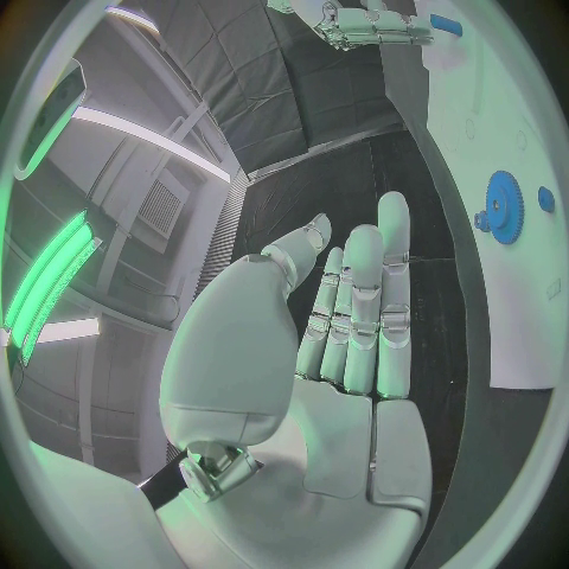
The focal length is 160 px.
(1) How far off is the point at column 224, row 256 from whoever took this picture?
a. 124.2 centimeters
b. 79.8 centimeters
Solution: a.
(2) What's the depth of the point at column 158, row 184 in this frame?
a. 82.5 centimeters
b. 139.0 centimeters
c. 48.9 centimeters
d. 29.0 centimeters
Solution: b.
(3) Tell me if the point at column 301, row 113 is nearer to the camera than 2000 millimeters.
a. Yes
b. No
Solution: a.
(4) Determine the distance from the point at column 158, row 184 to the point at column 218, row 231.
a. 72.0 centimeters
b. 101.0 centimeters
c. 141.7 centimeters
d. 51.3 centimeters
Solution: b.
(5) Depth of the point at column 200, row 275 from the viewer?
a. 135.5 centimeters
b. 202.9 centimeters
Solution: a.
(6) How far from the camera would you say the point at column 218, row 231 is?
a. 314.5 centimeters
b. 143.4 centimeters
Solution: b.
